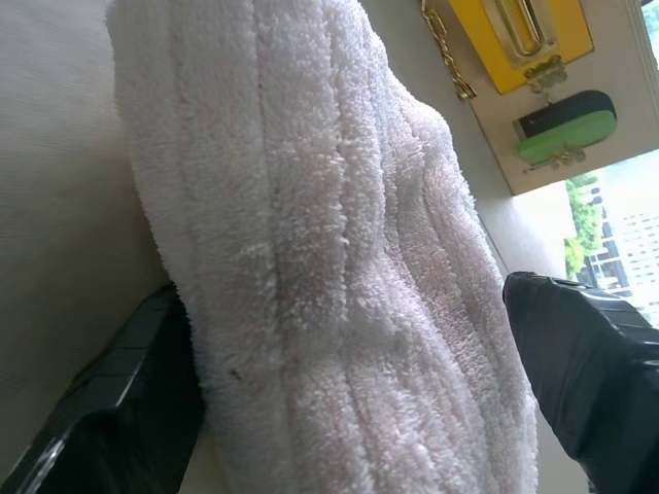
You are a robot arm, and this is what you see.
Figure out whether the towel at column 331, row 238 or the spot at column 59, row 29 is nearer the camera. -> Pretty sure it's the towel at column 331, row 238.
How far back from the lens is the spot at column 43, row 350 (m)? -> I'd estimate 0.069 m.
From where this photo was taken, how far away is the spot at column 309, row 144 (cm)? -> Around 6.1 cm.
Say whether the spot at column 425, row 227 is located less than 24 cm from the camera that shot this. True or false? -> True.
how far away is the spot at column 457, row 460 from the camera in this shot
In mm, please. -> The spot at column 457, row 460 sits about 73 mm away.
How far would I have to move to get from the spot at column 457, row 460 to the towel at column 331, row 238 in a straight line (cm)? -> I get 4.8 cm.
